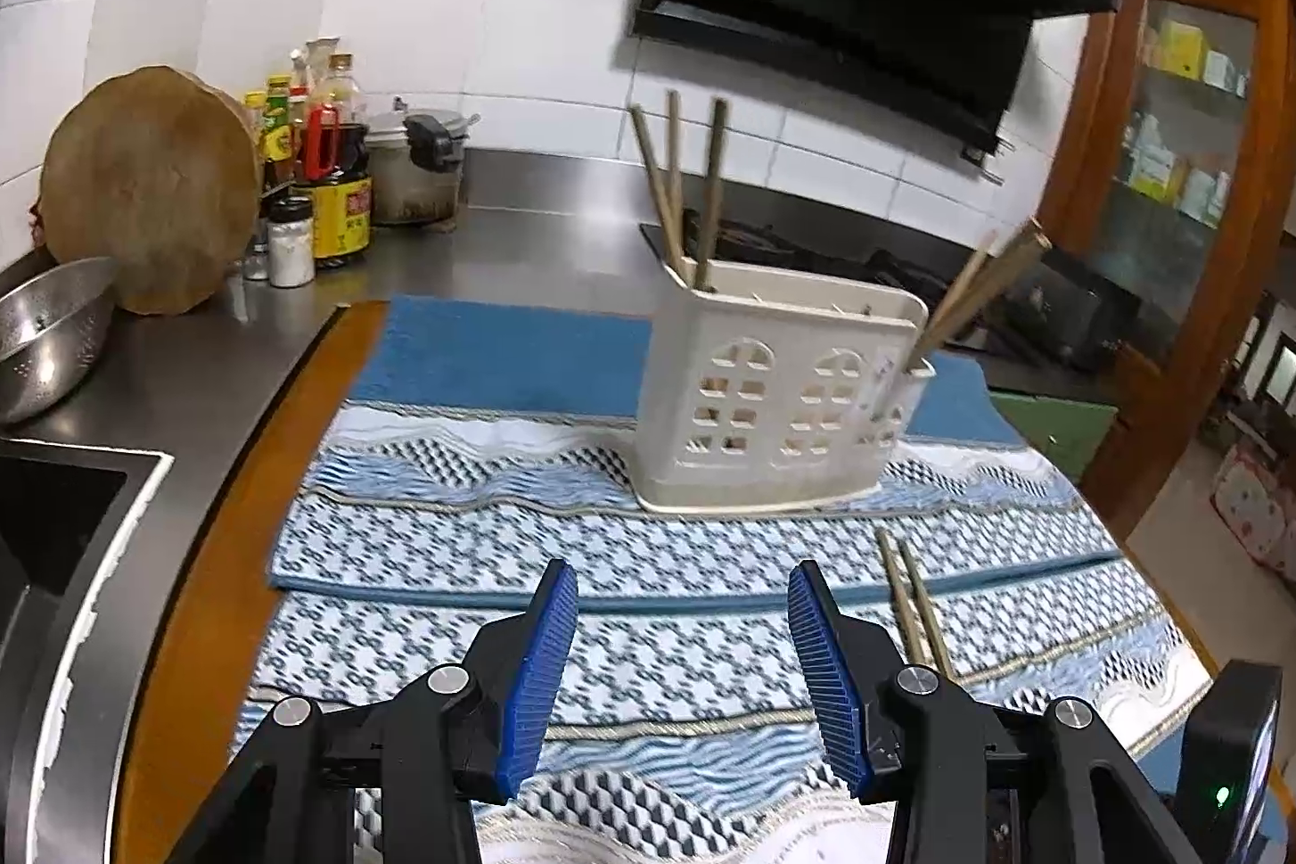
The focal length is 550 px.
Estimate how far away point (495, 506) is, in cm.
31.1
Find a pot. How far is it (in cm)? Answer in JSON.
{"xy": [416, 145], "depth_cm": 65.9}
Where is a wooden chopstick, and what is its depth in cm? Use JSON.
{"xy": [664, 209], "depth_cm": 27.5}
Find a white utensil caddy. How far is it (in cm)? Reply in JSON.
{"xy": [777, 391], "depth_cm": 30.8}
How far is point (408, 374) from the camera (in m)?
0.403
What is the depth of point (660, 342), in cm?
30.4
